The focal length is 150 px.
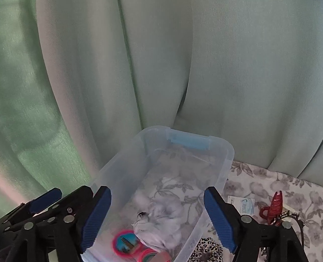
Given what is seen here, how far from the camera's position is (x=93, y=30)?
0.720 ft

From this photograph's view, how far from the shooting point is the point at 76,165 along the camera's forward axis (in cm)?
36.0

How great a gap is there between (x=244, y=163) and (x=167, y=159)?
229mm

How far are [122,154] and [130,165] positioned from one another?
0.141 ft

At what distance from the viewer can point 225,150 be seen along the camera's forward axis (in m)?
0.259

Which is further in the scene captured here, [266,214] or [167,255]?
[266,214]

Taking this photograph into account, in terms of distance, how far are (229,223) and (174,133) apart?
269 millimetres

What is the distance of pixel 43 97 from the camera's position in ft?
0.795

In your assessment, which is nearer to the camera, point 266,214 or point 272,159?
point 266,214

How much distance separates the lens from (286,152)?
0.275 metres

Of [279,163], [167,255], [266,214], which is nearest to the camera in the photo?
[167,255]

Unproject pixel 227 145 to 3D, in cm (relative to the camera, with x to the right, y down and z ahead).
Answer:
(12.1, 2.4, 26.2)

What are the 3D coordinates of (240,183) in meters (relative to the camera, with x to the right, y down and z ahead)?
(0.215, 0.137, 0.356)

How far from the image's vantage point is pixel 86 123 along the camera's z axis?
0.909 feet

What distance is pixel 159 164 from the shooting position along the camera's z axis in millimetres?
421

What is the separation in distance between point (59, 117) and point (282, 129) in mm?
503

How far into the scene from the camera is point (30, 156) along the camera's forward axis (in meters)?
0.257
